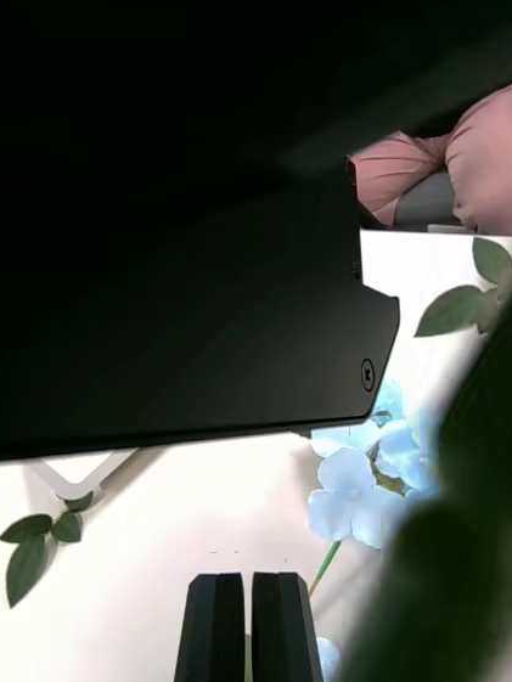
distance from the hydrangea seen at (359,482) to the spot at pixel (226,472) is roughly 8.8in
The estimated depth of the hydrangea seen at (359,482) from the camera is 11.2in.
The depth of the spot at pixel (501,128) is 42.8in.
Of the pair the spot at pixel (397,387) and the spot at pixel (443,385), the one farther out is the spot at pixel (443,385).
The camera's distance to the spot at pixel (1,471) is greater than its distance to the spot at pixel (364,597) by 15.7in.
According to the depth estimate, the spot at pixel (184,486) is 19.6in from the camera.
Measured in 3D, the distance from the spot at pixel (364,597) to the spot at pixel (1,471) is 24.3in.
